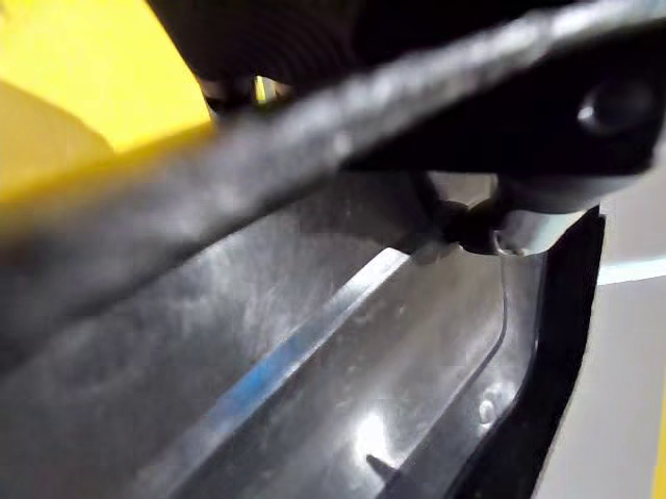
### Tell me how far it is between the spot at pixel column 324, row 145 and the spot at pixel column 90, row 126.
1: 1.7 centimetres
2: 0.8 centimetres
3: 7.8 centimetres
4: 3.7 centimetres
3

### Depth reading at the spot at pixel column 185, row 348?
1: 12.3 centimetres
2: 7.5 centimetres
2

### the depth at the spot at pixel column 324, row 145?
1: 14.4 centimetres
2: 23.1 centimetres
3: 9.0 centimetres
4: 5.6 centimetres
4

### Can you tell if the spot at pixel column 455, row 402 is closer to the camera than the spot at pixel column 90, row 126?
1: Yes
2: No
2

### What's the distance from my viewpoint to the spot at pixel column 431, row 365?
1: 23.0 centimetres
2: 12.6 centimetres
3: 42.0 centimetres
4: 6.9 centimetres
2

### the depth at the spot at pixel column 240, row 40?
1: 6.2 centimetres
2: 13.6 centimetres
1

